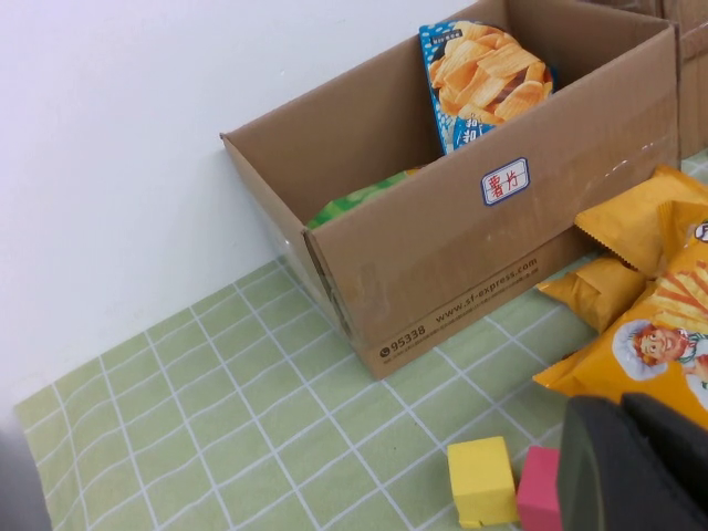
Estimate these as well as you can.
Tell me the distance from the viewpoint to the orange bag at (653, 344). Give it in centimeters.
34.9 cm

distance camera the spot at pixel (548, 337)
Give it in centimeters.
49.5 cm

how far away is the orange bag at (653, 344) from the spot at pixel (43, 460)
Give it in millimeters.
496 mm

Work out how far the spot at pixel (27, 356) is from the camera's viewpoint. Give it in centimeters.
61.8 cm

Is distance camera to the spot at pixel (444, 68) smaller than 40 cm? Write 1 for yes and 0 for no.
0

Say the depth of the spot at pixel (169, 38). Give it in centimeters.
53.9 cm

